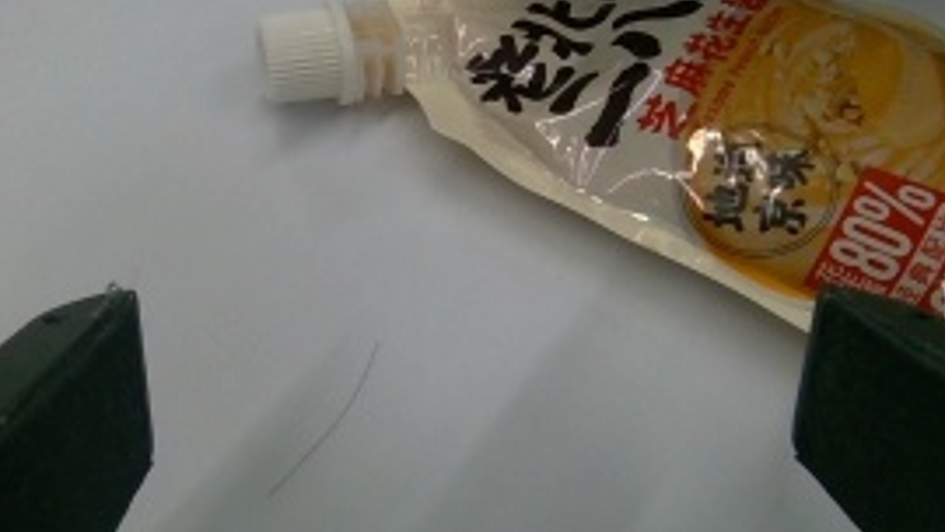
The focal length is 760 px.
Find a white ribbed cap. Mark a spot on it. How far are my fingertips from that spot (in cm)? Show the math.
Where the fingertips would meet: at (457, 330), depth ~ 11.4 cm
White ribbed cap: at (306, 43), depth ~ 14.9 cm
Forward = object depth - fingertip depth = 14.9 - 11.4 = 3.5 cm
Right of the fingertips ~ -2.6 cm
Down from the fingertips ~ -5.4 cm
Total distance = sqrt(forward**2 + right**2 + down**2) = sqrt(3.5**2 + (-2.6)**2 + (-5.4)**2) = 6.9 cm
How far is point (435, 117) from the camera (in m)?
0.151
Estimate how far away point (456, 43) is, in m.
0.158
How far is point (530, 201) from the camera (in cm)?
14.9
